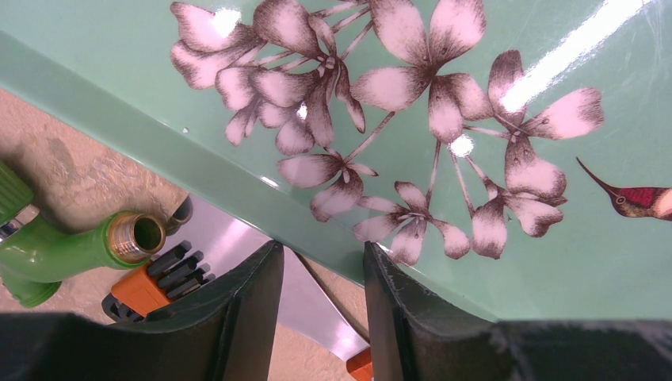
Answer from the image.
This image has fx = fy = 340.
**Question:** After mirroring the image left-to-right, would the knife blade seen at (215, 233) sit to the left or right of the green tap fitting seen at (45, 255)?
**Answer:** Left.

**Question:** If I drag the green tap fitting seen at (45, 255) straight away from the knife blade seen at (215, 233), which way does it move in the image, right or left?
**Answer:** Left.

